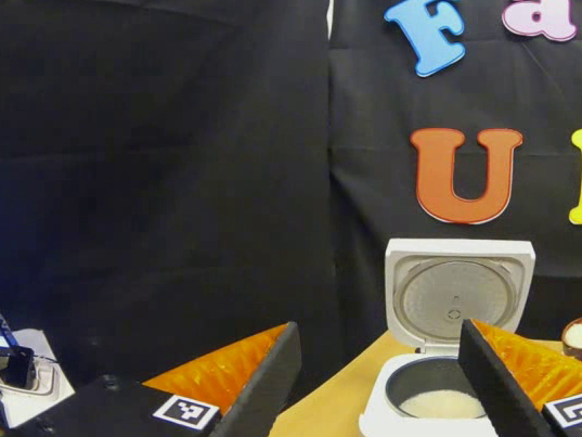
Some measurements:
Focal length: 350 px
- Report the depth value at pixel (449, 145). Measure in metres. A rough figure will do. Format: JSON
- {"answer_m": 0.81}
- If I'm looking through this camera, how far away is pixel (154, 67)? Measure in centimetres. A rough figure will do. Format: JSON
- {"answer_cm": 63}
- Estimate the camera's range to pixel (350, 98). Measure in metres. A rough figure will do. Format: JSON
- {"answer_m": 0.94}
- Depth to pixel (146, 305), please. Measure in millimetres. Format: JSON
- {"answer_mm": 690}
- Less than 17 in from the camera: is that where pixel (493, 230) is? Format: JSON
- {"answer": false}
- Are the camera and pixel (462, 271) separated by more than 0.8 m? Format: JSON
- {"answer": false}
